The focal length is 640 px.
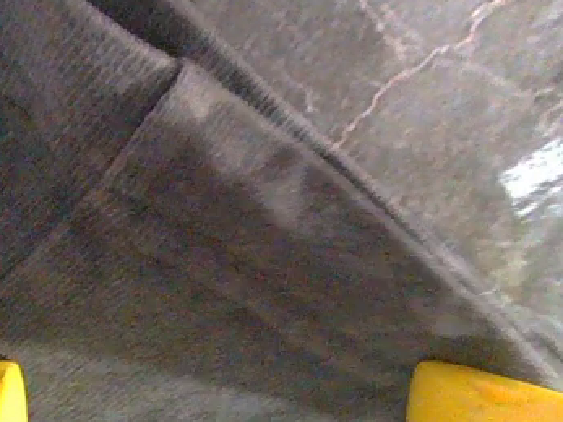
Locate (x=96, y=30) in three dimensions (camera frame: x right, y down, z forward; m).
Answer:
(-0.022, -0.022, 0.073)

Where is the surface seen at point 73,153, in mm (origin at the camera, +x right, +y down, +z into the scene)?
(-27, -7, 78)

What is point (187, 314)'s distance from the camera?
0.09m

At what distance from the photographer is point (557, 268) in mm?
98

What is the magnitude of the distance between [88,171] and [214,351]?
3.2 centimetres

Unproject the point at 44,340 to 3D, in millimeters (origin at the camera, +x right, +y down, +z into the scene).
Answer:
(-33, 18, 88)

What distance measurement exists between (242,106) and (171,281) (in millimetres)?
26

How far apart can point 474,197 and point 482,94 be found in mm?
15

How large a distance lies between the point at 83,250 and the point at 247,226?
0.073ft

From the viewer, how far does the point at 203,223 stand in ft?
0.28

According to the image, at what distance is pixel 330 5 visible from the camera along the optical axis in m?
0.09

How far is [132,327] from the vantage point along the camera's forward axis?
0.09 meters

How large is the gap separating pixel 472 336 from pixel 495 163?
24mm

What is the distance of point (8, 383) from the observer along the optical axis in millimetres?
86

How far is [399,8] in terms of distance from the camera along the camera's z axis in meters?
0.09

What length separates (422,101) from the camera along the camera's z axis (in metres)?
0.09

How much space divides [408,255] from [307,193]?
0.051 ft

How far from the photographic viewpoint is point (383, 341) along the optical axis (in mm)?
92
